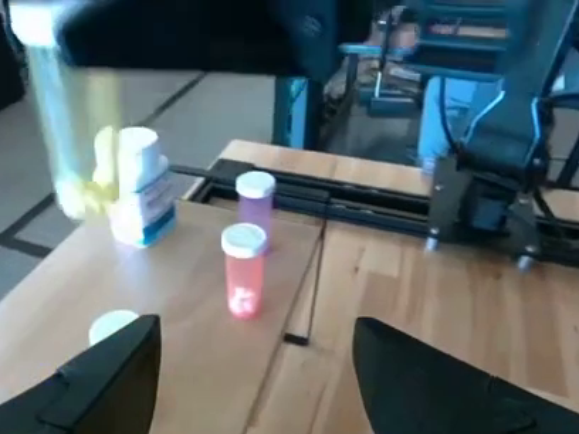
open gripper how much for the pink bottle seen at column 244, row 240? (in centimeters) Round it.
2
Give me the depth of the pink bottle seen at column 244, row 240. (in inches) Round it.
11
